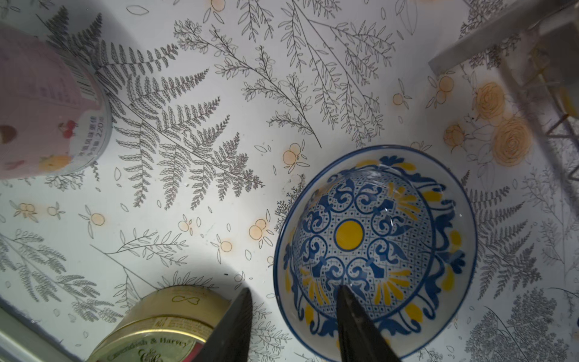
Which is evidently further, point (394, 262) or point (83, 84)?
point (394, 262)

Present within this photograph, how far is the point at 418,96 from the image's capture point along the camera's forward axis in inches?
6.28

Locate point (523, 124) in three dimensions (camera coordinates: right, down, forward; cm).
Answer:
(20.1, -4.7, 17.5)

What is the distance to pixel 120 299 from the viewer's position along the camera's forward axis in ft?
0.493

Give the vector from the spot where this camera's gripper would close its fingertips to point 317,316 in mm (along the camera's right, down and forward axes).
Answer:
(16, 31, 37)

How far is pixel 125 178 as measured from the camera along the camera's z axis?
0.140m

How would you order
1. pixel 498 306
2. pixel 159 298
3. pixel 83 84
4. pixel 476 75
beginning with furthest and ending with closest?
1. pixel 498 306
2. pixel 476 75
3. pixel 159 298
4. pixel 83 84

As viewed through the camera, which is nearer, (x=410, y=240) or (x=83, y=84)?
(x=83, y=84)

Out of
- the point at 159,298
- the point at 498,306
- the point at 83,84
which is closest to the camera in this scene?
the point at 83,84

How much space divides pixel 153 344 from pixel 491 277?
11.15 inches

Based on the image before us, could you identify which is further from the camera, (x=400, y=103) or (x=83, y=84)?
(x=400, y=103)

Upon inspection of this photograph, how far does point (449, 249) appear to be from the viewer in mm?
130

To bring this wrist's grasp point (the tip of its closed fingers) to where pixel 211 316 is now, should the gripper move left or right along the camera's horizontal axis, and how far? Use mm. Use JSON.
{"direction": "left", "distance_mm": 56}

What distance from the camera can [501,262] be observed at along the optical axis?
0.193 meters

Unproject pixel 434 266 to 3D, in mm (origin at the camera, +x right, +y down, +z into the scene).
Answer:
(96, 53, 137)

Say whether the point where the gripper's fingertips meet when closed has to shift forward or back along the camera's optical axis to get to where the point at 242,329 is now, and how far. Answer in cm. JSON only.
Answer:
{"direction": "back", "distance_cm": 1.8}

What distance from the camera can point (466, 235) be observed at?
0.404 feet

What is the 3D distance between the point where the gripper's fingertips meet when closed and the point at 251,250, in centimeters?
7.1

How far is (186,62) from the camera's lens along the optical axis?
0.443 feet

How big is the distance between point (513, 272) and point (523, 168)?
0.095 metres

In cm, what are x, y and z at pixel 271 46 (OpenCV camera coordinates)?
(-1.4, -8.8, 14.1)

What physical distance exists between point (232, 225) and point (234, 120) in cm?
7.2

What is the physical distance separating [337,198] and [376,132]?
58 millimetres

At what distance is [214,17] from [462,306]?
0.308 metres

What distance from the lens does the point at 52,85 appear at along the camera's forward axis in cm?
9.6

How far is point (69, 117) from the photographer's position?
105 mm

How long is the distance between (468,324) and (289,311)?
0.668ft
